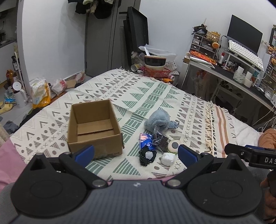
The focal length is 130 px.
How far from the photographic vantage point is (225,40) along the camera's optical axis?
2.536 ft

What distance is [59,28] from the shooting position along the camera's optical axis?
3.395 ft

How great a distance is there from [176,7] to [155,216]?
53.81 inches

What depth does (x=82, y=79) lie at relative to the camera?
161.4 cm

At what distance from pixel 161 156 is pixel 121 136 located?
17.1 cm

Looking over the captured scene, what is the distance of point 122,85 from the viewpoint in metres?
0.764

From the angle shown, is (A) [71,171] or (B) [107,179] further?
(B) [107,179]

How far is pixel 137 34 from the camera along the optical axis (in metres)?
0.889

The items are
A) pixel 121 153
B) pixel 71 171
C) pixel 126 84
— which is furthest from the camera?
pixel 126 84

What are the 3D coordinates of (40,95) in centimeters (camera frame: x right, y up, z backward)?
(-102.0, 20.8, -107.2)

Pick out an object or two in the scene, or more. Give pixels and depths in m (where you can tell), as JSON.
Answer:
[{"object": "dark mesh pouch", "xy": [161, 140]}, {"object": "empty cardboard box", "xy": [94, 127], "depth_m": 0.488}]

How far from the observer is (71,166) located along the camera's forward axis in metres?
0.073

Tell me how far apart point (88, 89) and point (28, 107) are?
1.054m

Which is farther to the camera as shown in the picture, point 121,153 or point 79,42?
point 79,42

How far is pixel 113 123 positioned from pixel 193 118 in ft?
1.342

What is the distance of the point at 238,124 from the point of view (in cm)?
64.3

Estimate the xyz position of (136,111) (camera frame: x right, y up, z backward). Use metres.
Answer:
(0.000, 0.018, -0.594)

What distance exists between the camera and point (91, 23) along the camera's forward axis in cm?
131.3
